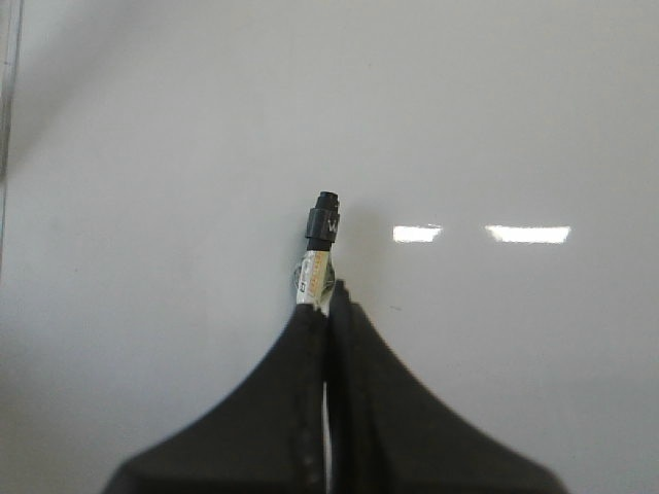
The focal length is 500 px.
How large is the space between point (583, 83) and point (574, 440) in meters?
0.250

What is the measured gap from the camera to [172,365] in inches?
14.24

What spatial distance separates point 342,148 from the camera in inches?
14.75

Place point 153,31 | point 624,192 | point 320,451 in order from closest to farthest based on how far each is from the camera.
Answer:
point 320,451
point 624,192
point 153,31

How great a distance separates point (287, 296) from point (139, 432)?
0.141 metres

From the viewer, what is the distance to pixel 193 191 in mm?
376

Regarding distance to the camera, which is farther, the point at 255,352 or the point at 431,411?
the point at 255,352

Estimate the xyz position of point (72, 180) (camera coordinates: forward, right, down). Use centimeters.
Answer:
(38.1, -19.3, -3.3)

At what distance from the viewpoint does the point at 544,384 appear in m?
0.346

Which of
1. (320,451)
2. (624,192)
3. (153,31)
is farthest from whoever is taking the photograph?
(153,31)

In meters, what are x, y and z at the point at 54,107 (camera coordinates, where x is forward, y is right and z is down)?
(0.390, -0.211, -0.089)

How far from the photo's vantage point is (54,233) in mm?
377

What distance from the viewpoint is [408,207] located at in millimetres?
367

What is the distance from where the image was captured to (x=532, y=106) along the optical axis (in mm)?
370

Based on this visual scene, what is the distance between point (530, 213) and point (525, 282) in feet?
0.161

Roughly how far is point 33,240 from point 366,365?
1.194 ft

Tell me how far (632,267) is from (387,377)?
1.081 ft

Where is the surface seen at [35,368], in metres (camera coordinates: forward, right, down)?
(0.367, -0.212, 0.104)

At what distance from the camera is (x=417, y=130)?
373 mm

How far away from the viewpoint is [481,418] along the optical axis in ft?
1.135

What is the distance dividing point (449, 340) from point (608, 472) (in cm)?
13.2

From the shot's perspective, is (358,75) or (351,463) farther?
(358,75)

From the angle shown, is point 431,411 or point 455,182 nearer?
point 431,411
